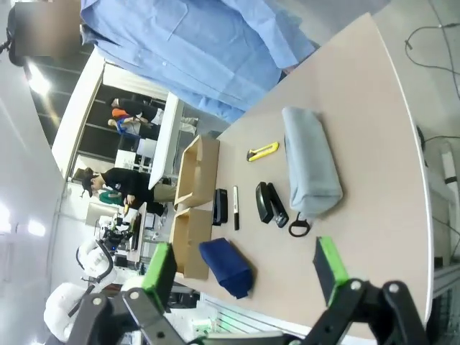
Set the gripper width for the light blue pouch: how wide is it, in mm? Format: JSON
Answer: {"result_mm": 83}
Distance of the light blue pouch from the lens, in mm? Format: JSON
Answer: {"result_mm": 415}
